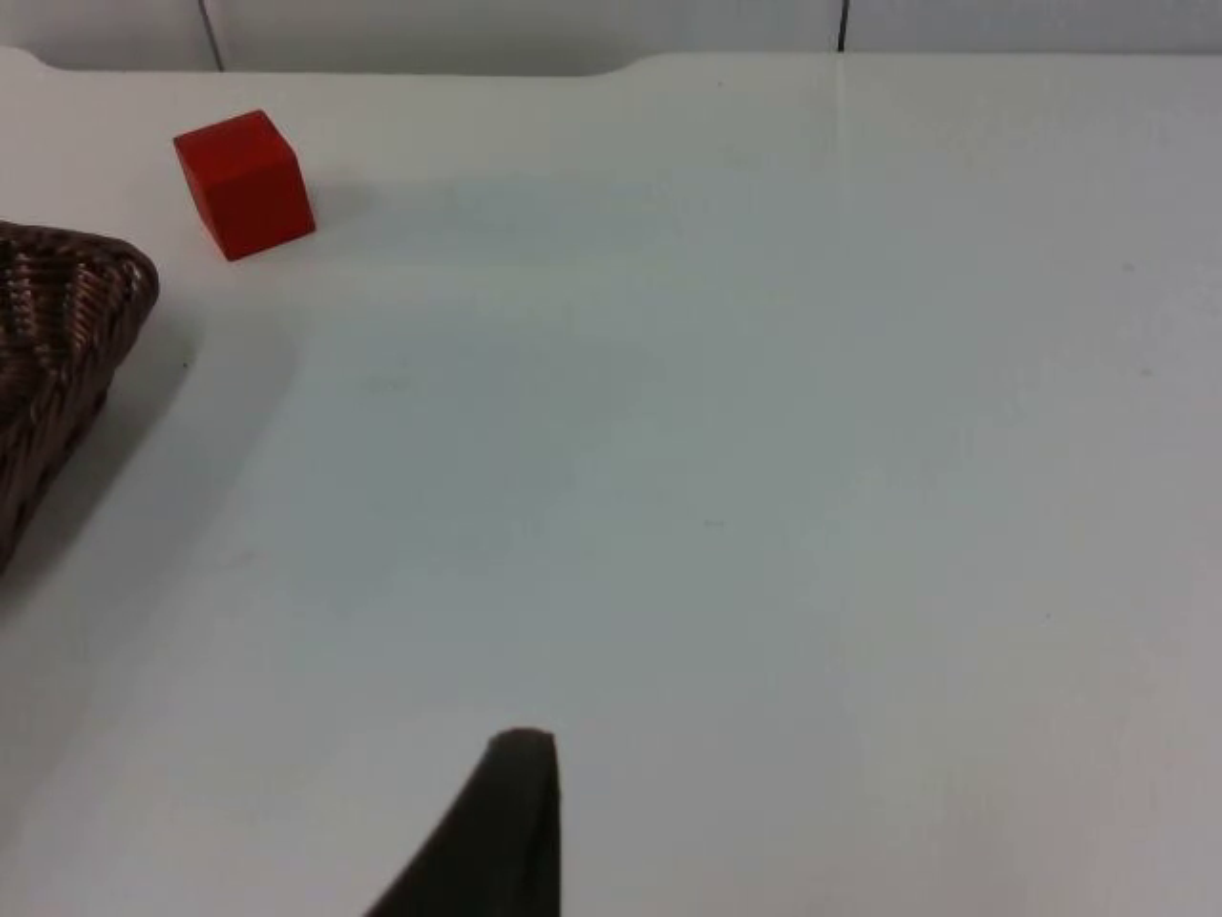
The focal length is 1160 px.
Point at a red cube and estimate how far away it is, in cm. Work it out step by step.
Pixel: (245, 182)
Endpoints: (224, 121), (269, 247)
Size in pixels = sqrt((269 - 224)**2 + (247 - 121)**2) = 134 px
Actual size ~ 6.6 cm
Depth = focal length * actual size / size in pixels = 1160 * 6.6 / 134 = 57.1 cm
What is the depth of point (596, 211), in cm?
63.0
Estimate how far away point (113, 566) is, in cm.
48.2
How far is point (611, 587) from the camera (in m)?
0.468
